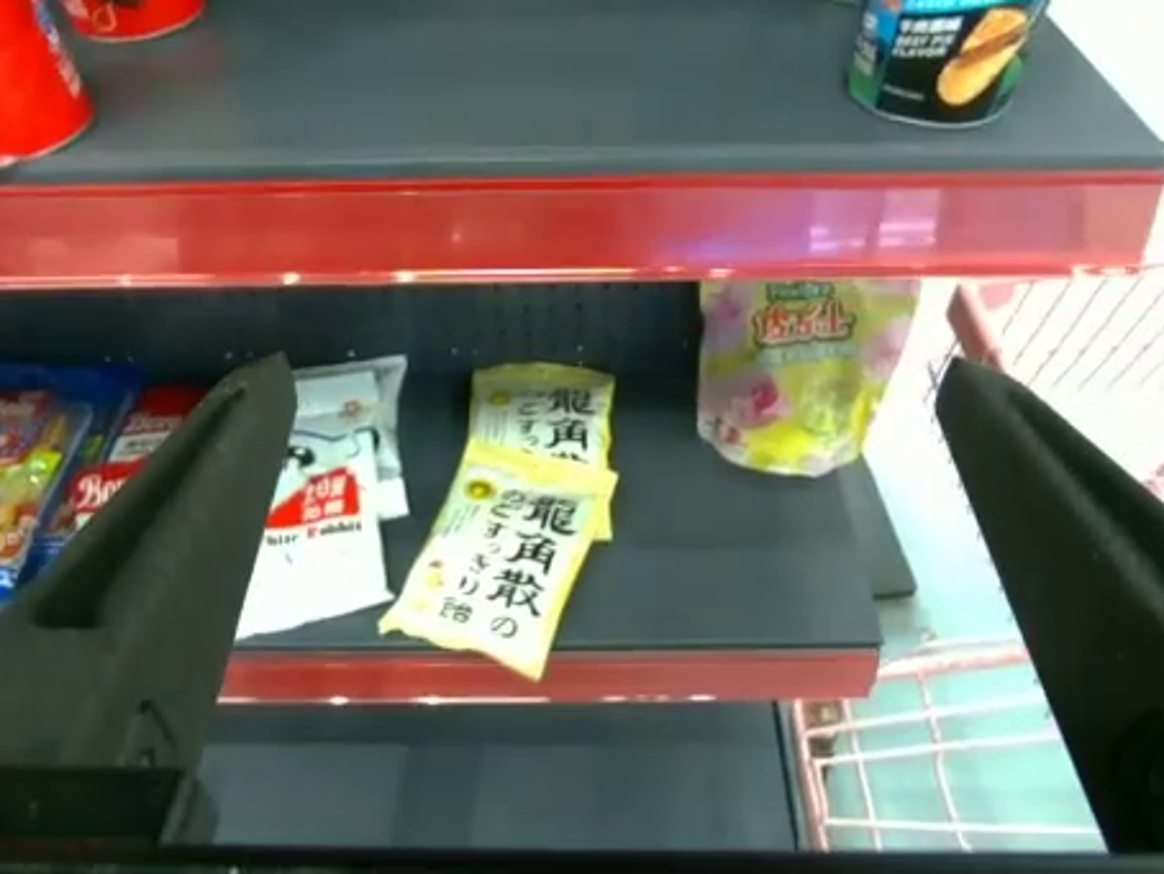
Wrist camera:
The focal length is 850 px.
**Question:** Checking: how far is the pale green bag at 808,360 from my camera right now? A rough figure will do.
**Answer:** 69 centimetres

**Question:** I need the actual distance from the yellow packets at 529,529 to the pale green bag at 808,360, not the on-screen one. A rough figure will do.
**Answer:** 26 centimetres

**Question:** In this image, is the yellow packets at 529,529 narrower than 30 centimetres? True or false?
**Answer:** true

